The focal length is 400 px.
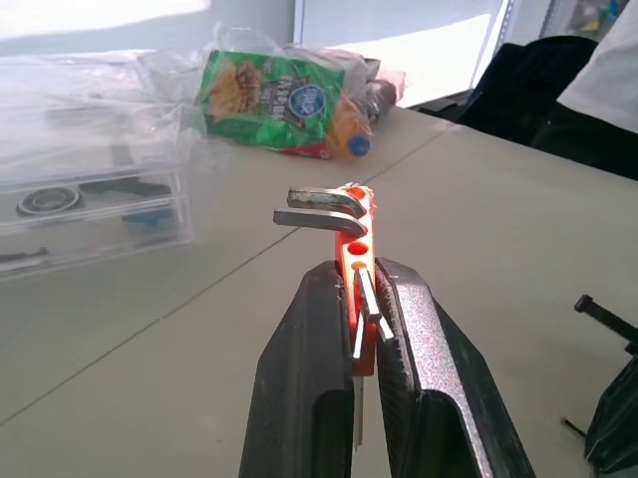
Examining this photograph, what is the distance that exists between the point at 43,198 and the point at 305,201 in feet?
0.977

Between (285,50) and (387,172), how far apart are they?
250mm

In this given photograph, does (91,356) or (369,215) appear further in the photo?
(91,356)

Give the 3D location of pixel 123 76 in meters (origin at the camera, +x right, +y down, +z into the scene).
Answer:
(-0.227, -0.193, 0.454)

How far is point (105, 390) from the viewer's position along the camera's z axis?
240 millimetres

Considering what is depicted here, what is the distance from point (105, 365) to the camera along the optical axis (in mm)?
255

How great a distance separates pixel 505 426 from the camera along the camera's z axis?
0.191ft

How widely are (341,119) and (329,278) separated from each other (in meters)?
0.477

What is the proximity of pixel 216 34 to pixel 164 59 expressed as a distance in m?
0.108

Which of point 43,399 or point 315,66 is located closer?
point 43,399

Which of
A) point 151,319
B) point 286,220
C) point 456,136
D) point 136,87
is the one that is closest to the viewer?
point 286,220

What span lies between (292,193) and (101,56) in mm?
514

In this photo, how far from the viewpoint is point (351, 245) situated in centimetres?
9.1

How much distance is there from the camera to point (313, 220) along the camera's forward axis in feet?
0.304

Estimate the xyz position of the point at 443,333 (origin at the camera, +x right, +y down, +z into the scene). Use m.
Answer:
(0.022, 0.016, 0.068)

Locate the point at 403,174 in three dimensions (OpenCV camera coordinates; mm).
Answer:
(112, -87, 516)

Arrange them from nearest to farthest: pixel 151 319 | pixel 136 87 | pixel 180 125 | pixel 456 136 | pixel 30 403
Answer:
1. pixel 30 403
2. pixel 151 319
3. pixel 180 125
4. pixel 136 87
5. pixel 456 136

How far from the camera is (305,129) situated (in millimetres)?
526

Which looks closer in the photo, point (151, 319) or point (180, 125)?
point (151, 319)

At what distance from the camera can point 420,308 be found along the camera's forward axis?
0.239ft

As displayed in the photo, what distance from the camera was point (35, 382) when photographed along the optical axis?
241 mm

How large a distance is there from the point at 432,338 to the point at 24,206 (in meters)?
0.344

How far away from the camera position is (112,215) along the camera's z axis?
13.04 inches
